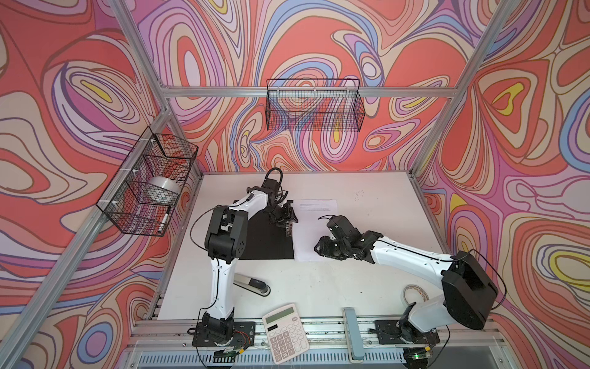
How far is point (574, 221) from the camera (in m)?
0.545
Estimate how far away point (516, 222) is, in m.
0.685
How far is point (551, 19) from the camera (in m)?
0.602
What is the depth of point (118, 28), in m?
0.729
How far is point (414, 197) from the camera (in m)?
1.135
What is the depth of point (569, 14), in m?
0.559
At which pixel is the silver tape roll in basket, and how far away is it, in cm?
(165, 183), 75.8 cm
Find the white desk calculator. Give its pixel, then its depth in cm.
(283, 329), 73.7 cm
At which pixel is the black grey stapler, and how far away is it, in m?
(258, 287), 0.797 m
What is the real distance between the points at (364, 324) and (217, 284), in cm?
52.3
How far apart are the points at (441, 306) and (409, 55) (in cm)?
85.0
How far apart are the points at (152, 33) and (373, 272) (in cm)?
118.3
